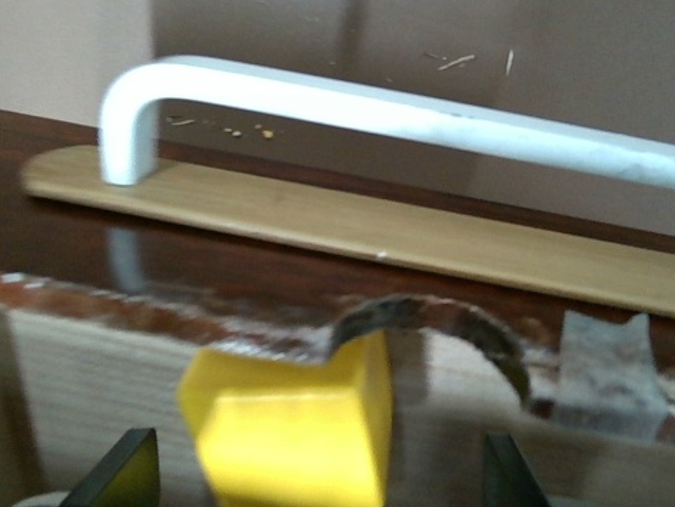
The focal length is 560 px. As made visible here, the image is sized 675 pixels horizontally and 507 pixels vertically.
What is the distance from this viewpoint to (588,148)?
113 millimetres

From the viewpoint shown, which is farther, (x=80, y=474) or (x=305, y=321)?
(x=80, y=474)

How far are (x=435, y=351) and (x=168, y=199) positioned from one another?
101mm

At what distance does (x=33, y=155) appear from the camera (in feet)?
0.494

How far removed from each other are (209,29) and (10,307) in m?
0.188

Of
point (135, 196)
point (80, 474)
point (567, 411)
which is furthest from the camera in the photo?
point (80, 474)

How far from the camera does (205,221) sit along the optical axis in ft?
0.419

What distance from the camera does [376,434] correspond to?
15.5 cm

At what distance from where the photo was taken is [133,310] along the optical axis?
0.357ft

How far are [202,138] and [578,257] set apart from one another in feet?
0.702

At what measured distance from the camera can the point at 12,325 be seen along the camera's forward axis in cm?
20.9

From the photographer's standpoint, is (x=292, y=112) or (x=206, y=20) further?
(x=206, y=20)

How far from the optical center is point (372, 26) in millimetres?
248

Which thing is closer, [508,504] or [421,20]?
[508,504]

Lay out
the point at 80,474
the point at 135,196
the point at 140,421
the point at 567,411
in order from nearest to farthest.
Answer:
the point at 567,411, the point at 135,196, the point at 140,421, the point at 80,474

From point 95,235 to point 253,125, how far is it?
6.72 inches

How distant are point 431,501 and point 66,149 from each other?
186 mm

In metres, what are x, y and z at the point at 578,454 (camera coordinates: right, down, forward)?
(0.089, 0.074, 0.201)

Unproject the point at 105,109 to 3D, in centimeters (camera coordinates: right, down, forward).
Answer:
(-5.3, -3.3, 12.7)

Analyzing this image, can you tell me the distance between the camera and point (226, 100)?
0.400 feet

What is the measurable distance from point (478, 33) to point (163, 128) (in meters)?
0.164

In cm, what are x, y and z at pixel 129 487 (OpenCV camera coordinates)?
(-5.0, 5.6, 13.5)

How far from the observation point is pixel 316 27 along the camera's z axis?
9.93 inches
